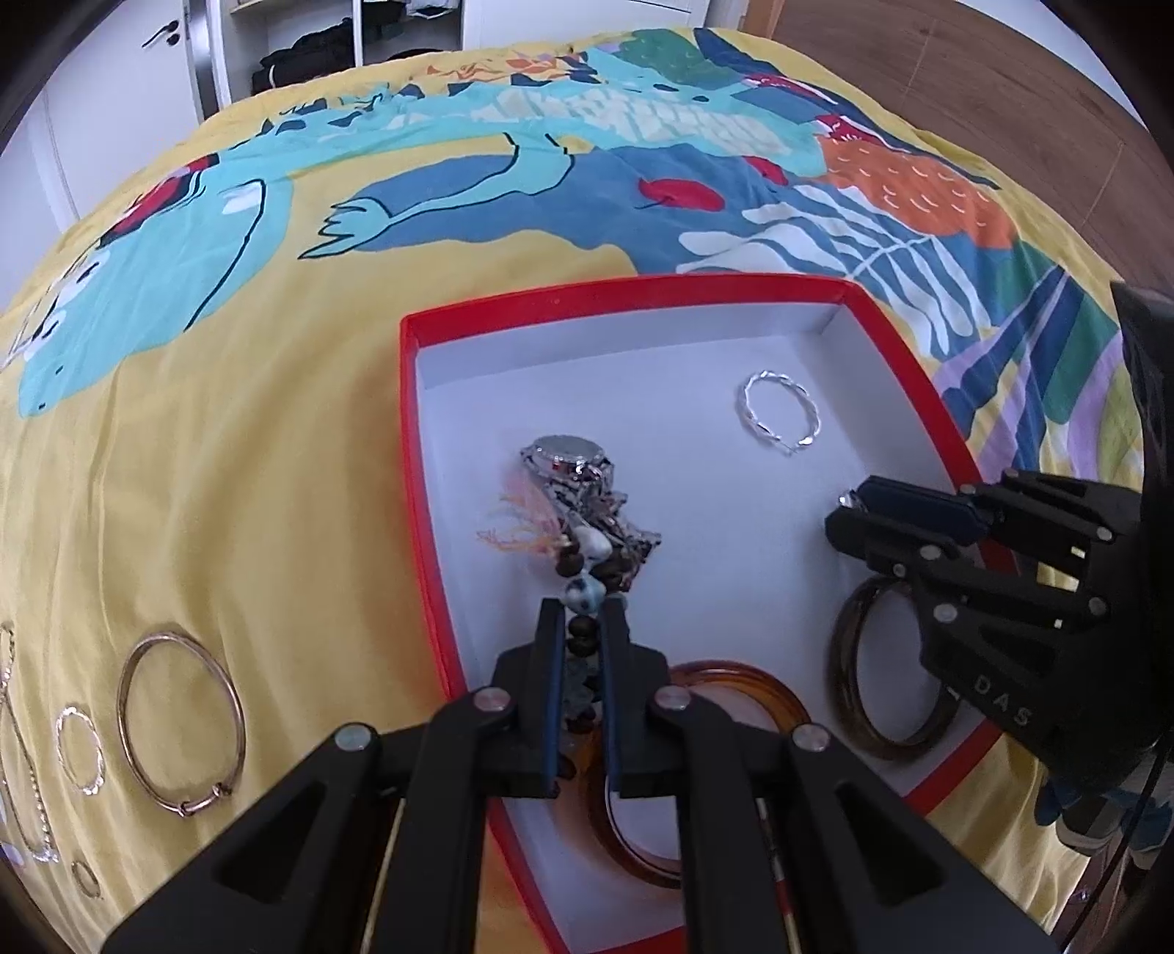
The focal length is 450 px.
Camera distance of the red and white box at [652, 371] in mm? 172 mm
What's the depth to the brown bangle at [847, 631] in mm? 132 mm
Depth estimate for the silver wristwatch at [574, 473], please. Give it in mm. 143 mm
